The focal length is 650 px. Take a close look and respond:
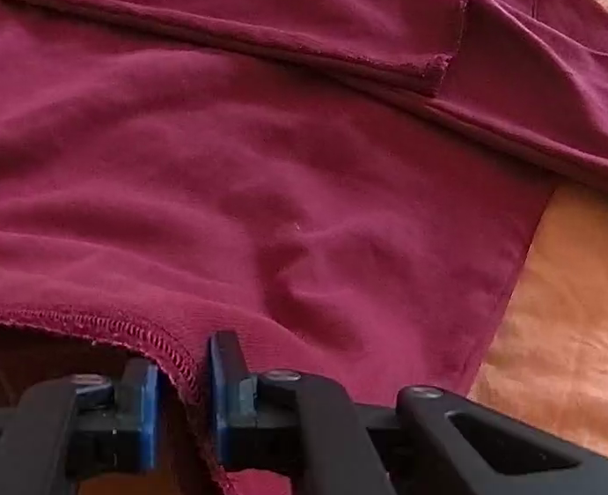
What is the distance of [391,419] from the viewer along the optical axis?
9.5 cm

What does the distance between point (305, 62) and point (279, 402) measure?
31.9cm

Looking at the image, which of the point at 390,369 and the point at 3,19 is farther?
the point at 3,19

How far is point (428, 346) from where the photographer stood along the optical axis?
31.1 centimetres

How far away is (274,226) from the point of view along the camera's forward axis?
0.339m

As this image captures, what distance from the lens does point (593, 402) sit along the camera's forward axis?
29.8 cm

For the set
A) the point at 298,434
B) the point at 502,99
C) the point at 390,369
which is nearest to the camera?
the point at 298,434

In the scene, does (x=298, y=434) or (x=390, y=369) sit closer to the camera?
(x=298, y=434)

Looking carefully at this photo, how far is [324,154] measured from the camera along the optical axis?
0.366m

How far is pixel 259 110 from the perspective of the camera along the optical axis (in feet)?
1.246

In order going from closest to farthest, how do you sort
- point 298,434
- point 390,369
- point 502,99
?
point 298,434, point 390,369, point 502,99

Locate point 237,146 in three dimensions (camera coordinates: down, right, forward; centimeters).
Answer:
(-5.7, -3.7, 36.5)

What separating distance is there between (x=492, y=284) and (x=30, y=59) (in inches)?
12.42

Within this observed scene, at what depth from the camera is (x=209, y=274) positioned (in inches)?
12.56

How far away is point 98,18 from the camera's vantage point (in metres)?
0.409

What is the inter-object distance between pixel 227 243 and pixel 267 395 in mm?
232

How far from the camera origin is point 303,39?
38.9 centimetres

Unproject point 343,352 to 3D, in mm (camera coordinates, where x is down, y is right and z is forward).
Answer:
(48, 19, 301)

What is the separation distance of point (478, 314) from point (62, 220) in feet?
0.712

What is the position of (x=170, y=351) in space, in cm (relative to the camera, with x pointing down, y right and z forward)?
(2.2, -2.8, 13.6)

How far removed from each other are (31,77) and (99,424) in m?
0.344

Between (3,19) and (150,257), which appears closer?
(150,257)

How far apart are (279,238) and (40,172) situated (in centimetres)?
13.8
